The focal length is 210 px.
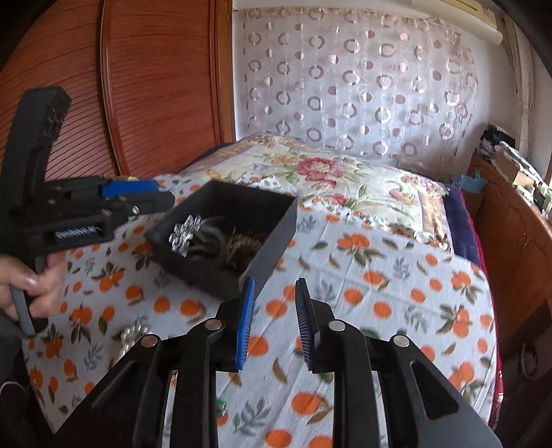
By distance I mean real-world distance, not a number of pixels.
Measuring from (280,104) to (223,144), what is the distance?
983 millimetres

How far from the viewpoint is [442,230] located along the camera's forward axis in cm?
69.4

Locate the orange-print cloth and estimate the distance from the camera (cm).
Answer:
(380, 293), 20.2 cm

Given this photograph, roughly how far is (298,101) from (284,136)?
0.42 meters

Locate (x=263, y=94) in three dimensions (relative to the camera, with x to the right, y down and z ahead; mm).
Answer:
(-124, -1416, 1857)

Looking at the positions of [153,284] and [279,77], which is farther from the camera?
[279,77]

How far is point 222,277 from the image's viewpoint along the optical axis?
0.17 meters

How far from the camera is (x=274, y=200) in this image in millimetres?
250

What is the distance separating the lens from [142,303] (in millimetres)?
194

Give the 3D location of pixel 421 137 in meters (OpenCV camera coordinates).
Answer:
(1.312, -0.852, 1.436)

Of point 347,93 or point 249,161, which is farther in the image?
point 347,93

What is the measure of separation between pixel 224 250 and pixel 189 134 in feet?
3.61

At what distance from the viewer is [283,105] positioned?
6.098 ft

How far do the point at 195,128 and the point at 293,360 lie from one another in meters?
1.27

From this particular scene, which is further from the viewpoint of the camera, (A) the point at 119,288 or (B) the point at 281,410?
(A) the point at 119,288

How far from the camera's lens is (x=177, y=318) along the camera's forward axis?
18.4 centimetres

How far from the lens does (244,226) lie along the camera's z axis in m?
0.28

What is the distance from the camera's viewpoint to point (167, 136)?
91.5 cm
